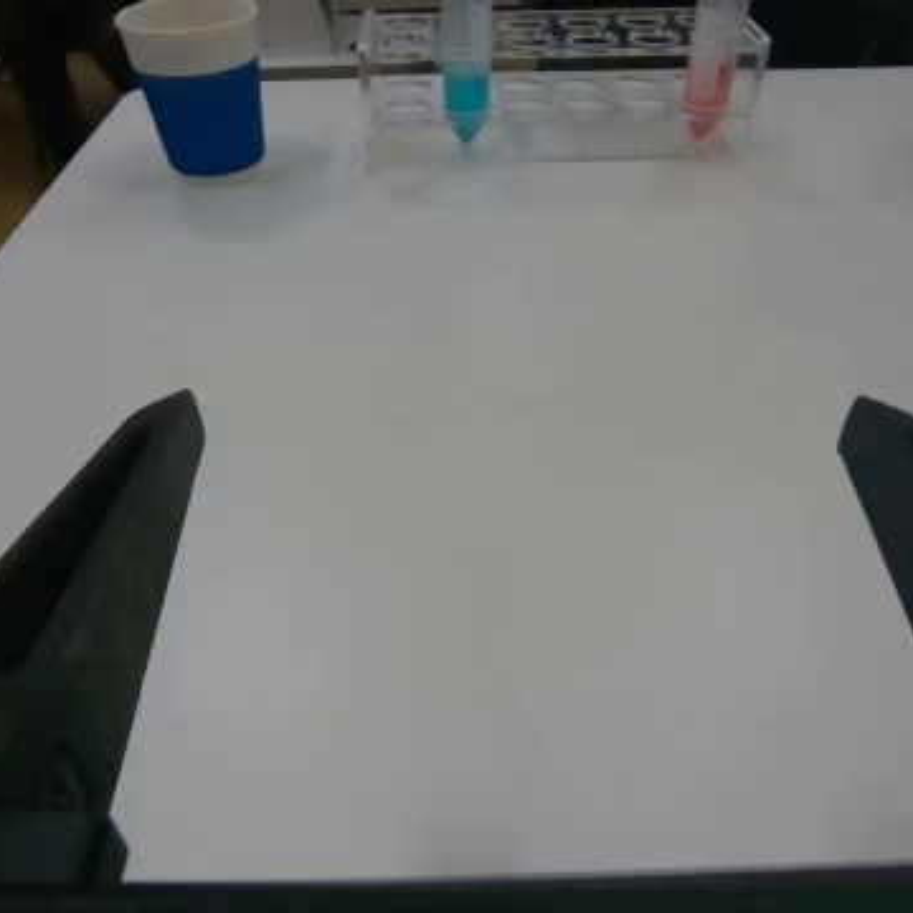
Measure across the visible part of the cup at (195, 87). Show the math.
Real size ≈ 6.4 cm
Opposite edges: (143, 90), (260, 85)
Size in pixels = √((260 − 143)² + (90 − 85)²) = 117 px
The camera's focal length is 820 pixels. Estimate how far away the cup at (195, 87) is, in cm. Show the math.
Depth = focal length × real size / size in pixels = 820 × 6.4 / 117 = 44.9 cm
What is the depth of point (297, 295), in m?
0.407
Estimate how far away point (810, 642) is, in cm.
25.9
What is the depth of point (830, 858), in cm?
21.2
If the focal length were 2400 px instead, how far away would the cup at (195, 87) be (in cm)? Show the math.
Depth = focal length × real size / size in pixels = 2400 × 6.4 / 117 = 131.3 cm
